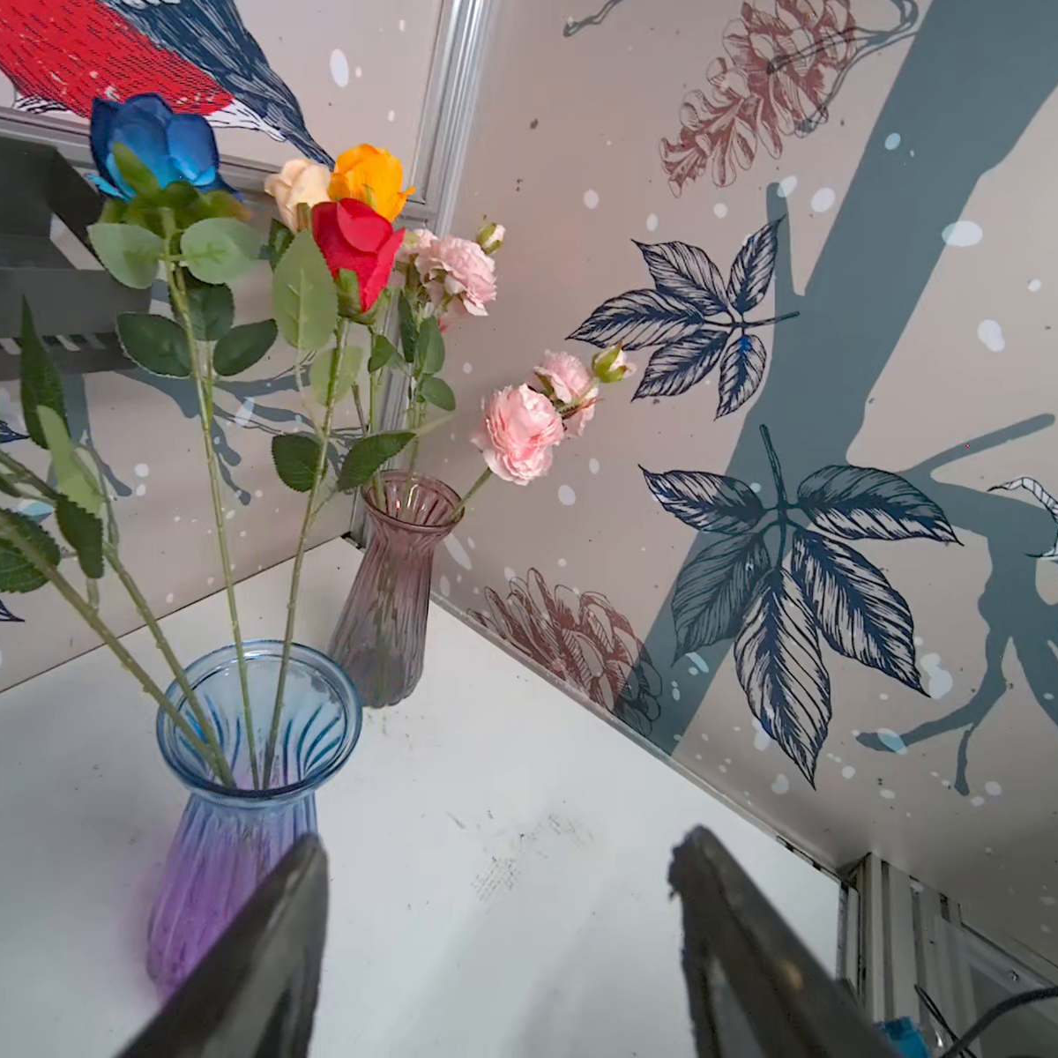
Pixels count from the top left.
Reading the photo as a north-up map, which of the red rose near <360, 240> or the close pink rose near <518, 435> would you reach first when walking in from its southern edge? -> The close pink rose.
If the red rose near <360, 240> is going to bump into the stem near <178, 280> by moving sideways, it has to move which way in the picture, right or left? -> Left.
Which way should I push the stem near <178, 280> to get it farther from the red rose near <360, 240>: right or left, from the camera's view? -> Left.
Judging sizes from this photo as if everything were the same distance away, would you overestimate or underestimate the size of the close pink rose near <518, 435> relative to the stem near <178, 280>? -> Underestimate.
